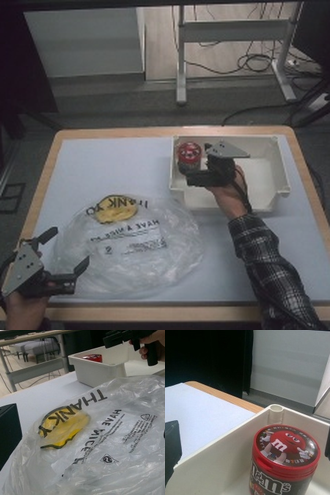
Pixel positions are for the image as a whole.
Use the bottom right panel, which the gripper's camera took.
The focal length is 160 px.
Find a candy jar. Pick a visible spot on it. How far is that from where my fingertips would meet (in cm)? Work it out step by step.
Where the fingertips would meet: at (252, 429), depth ≈ 11.2 cm
Candy jar: at (284, 468), depth ≈ 13.3 cm
Forward = object depth − fingertip depth = 13.3 − 11.2 = 2.1 cm
Right of the fingertips ≈ 2.9 cm
Down from the fingertips ≈ 3.4 cm
Straight-line distance = √(forward² + right² + down²) = √(2.1² + 2.9² + 3.4²) = 4.9 cm
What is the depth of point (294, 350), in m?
1.442
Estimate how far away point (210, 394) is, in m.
0.468
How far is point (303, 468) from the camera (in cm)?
13.3
